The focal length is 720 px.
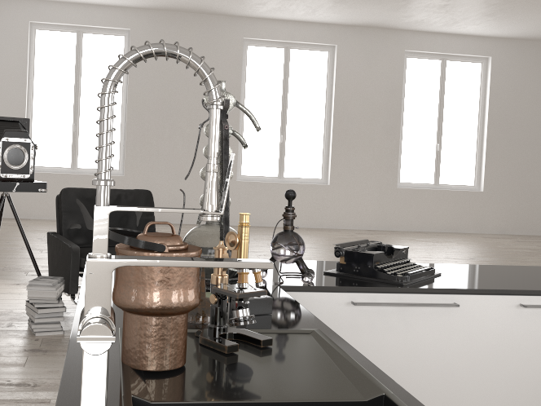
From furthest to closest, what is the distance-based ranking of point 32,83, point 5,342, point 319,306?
point 32,83, point 5,342, point 319,306

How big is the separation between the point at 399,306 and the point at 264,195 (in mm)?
10942

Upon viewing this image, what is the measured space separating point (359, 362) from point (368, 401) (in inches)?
8.3

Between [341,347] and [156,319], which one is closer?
[156,319]

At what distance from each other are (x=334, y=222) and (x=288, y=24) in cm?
380

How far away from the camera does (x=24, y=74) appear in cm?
1228

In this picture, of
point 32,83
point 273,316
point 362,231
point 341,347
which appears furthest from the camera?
point 362,231

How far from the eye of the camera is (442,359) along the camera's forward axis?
2515 millimetres

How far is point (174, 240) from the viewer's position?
4.55ft

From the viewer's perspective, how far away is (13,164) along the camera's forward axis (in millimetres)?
5416

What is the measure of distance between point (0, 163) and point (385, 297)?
3827 millimetres

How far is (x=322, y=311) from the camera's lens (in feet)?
7.90

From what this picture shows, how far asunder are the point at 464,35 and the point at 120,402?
13.9m

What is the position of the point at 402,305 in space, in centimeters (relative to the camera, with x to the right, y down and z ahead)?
(44, 34, 243)

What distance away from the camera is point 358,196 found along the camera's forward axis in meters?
13.8

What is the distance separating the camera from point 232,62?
42.9 feet

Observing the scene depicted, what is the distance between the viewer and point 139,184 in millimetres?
12860

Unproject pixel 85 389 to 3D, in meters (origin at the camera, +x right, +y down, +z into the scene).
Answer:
(-0.26, 0.26, 1.01)

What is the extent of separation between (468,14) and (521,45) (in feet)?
9.07

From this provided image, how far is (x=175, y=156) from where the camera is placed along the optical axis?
1297 centimetres

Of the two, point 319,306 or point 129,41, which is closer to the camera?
point 319,306

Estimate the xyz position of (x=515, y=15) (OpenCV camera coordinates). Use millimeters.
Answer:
(4035, -3091, 12033)
